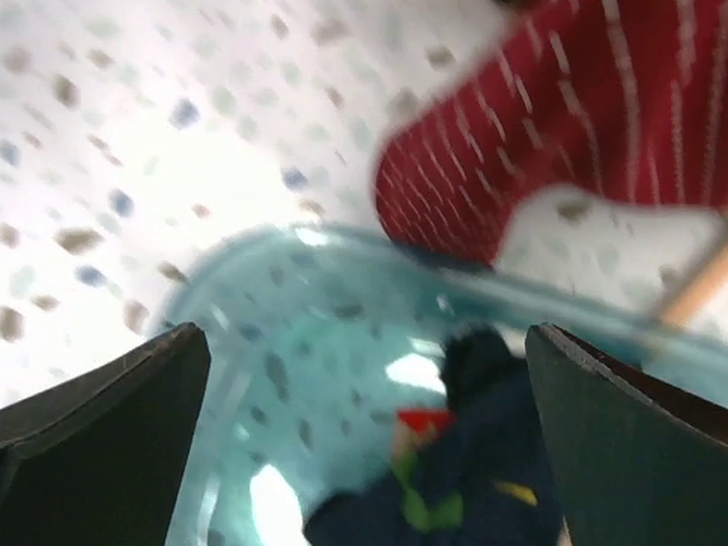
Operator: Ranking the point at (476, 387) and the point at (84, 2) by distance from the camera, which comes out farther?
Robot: the point at (84, 2)
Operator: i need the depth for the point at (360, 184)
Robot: 39.5 cm
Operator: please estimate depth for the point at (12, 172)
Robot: 39.5 cm
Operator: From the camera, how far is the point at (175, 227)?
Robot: 38.8 cm
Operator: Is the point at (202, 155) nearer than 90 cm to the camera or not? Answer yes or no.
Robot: yes
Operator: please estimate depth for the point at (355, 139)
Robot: 40.1 cm
